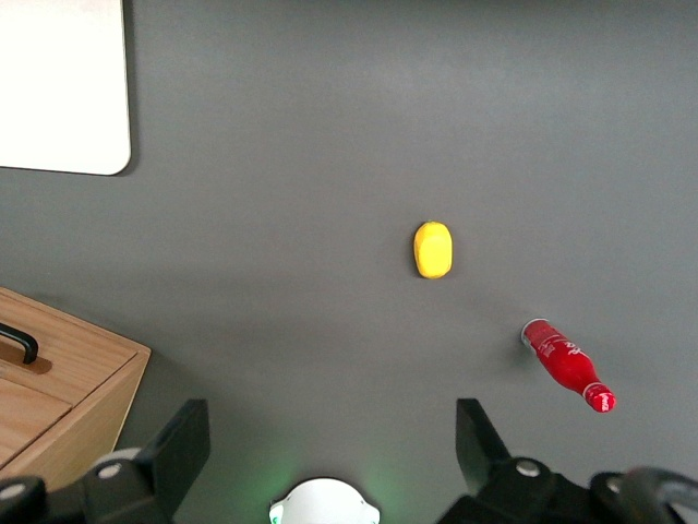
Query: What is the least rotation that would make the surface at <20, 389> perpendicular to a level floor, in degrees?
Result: 1
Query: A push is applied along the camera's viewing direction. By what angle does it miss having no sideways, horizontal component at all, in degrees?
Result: 15
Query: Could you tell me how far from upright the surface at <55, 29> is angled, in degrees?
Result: 89
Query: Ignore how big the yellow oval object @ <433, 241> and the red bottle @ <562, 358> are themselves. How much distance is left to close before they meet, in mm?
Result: 158
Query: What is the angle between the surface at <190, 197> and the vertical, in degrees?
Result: 90
